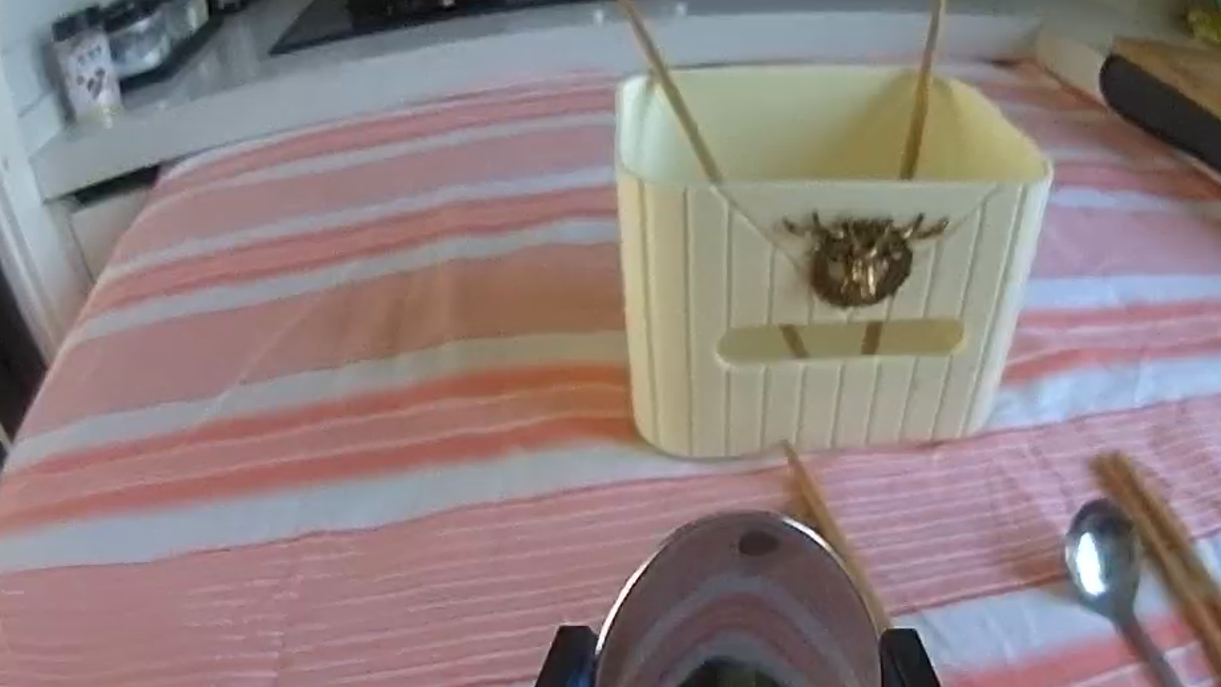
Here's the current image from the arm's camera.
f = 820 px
Question: For my lab report, what is the width of the cream utensil holder?
Answer: 15.4 cm

Question: which one is more distant the pink striped cloth or the metal spoon seen at (736,681)
Answer: the pink striped cloth

Question: In this picture, how far from the camera is the cream utensil holder?
Answer: 31.2 cm

